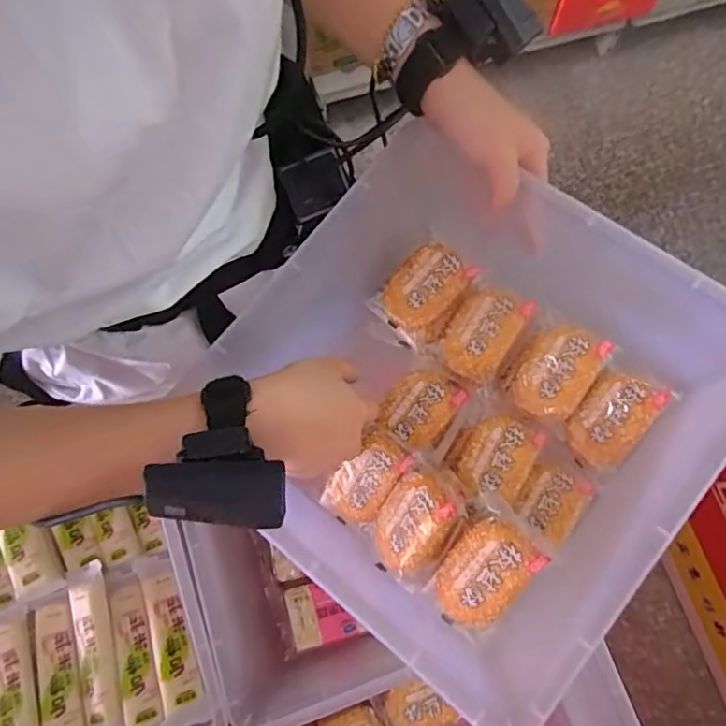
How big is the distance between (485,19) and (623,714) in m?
0.494

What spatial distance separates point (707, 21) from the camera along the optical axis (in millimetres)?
1809

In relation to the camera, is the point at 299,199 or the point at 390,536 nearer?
the point at 390,536

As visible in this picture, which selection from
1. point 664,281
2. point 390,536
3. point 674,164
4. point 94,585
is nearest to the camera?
point 664,281

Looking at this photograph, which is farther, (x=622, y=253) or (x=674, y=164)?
(x=674, y=164)

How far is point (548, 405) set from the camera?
0.439 m

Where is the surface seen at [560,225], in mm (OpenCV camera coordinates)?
(139, -96, 399)

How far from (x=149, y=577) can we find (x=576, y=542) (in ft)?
1.180

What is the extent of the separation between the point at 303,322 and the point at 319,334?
0.055 ft

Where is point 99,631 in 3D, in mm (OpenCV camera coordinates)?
(-211, 217, 445)

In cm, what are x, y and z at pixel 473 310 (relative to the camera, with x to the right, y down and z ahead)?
(9.3, -4.3, 46.9)

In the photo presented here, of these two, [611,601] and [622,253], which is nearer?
[611,601]

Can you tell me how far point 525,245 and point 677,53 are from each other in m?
1.783

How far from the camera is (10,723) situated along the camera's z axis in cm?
41.6

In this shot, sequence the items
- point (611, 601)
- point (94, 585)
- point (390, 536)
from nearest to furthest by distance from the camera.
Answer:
point (611, 601) < point (390, 536) < point (94, 585)

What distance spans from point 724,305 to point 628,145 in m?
1.532

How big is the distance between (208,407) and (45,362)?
18.0 cm

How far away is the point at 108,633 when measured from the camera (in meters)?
0.447

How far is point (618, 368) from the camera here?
0.452m

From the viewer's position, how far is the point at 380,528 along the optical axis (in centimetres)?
42.4

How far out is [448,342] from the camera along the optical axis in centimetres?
46.4

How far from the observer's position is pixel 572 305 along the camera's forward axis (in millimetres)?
443

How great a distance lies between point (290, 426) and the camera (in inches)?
12.72
